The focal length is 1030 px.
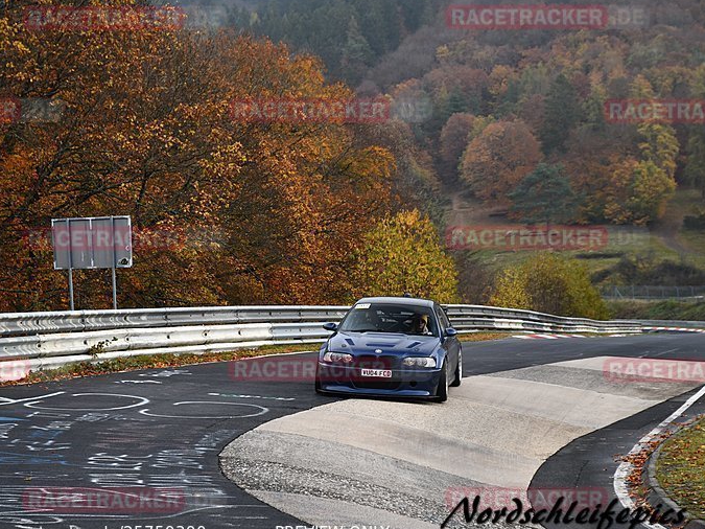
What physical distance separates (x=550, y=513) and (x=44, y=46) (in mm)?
22981

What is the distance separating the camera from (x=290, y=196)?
1566 inches

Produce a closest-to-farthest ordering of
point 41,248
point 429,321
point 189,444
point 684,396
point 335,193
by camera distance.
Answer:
point 189,444 < point 429,321 < point 684,396 < point 41,248 < point 335,193

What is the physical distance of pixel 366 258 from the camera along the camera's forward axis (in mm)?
55119

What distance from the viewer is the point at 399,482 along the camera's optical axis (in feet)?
32.9

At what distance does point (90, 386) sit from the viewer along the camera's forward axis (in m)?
15.6

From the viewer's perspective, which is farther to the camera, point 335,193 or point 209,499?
point 335,193

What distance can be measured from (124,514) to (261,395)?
766cm

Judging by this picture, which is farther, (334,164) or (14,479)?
(334,164)

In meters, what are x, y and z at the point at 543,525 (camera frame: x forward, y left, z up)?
(8.93, -1.65, -2.25)

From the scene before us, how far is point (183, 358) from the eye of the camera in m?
20.7

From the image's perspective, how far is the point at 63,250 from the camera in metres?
19.1

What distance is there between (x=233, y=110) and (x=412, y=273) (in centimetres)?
2390

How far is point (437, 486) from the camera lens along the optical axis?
10.2 m

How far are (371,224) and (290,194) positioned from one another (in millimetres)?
11271

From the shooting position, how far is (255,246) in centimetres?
4009

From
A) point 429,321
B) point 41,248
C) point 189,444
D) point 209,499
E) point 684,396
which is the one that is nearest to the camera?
point 209,499

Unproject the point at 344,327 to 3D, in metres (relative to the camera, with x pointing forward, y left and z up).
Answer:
(16.06, 0.13, -0.98)

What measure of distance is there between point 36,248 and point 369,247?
91.6 feet

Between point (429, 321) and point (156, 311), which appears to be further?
point (156, 311)

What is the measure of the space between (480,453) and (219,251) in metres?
26.1

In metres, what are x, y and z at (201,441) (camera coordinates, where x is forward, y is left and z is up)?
(11.06, 1.63, -1.90)

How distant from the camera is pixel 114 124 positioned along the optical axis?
1195 inches
